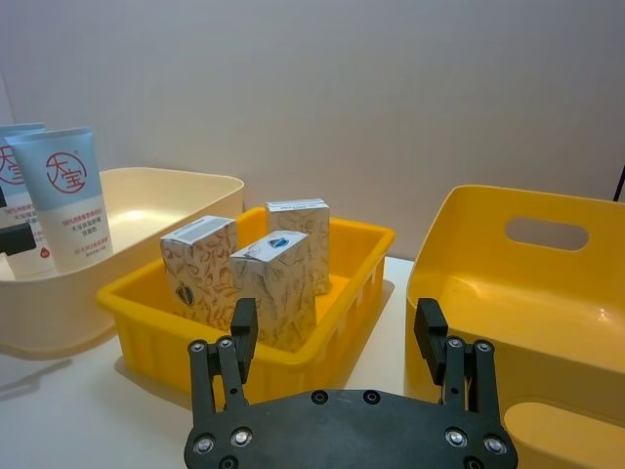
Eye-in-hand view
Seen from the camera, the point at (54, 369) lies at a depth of 0.31 m.
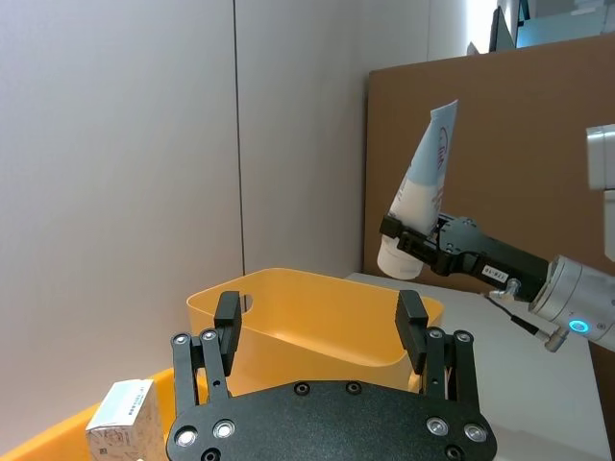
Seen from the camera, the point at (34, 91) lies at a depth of 0.35 m.
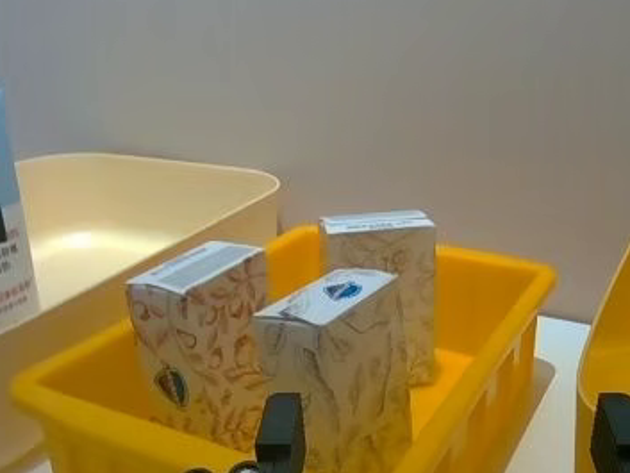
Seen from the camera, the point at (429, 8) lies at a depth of 0.49 m.
